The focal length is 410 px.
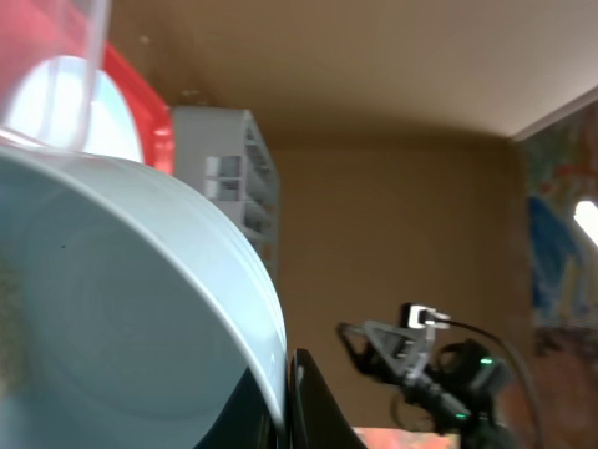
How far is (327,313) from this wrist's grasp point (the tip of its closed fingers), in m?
1.002

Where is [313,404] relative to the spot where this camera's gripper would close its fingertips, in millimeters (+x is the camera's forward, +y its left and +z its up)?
(-29, -6, 5)

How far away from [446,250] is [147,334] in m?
1.045

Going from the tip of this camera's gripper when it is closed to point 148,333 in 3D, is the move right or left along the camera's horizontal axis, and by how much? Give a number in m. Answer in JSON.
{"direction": "left", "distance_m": 0.040}

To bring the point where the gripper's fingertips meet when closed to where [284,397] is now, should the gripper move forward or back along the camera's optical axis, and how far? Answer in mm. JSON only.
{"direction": "back", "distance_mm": 25}

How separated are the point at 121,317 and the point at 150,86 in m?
0.409

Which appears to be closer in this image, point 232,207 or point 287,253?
point 232,207

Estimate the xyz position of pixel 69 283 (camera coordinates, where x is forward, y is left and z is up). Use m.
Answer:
(0.116, 0.068, -0.017)

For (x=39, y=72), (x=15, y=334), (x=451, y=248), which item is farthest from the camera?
(x=451, y=248)

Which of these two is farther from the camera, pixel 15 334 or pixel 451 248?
pixel 451 248

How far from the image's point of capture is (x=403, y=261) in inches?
42.33

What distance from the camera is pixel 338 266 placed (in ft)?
3.559

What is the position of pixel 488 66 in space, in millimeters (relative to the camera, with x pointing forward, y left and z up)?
(705, -328, 272)

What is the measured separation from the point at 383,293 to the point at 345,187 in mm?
300

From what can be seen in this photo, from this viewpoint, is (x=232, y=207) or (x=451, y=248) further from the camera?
(x=451, y=248)

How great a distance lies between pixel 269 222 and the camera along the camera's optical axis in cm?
100.6

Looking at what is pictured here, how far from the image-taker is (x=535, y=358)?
0.976m

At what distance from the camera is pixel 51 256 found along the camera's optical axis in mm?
113

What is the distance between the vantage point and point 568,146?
0.854m

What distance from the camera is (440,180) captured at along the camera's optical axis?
42.87 inches

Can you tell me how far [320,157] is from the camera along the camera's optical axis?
1124mm

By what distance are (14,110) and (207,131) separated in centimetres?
29.5

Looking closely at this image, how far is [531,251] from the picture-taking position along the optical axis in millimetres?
975

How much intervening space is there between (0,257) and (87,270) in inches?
0.89

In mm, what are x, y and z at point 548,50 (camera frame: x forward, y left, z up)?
(657, -401, 279)

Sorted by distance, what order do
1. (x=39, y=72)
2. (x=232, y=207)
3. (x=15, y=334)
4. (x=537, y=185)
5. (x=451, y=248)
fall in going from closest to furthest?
(x=15, y=334) < (x=39, y=72) < (x=232, y=207) < (x=537, y=185) < (x=451, y=248)

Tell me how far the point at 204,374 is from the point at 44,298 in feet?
0.172
